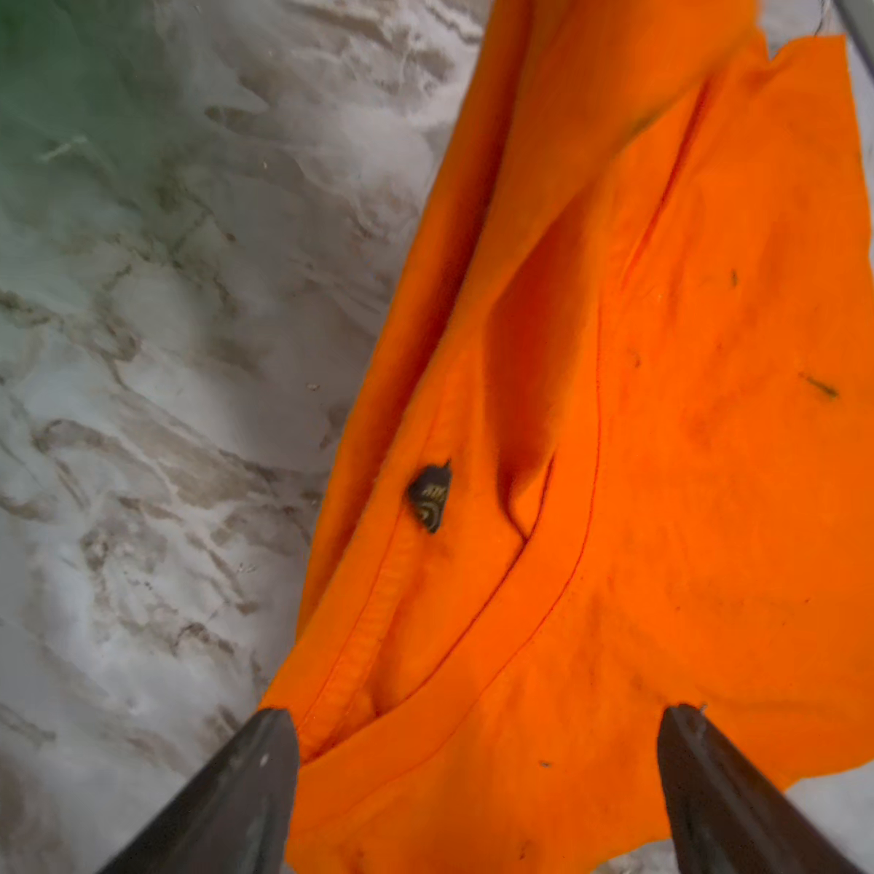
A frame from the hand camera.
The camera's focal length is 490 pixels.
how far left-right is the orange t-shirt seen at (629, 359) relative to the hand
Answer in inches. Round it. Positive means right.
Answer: 2
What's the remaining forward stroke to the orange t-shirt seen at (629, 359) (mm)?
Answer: 103
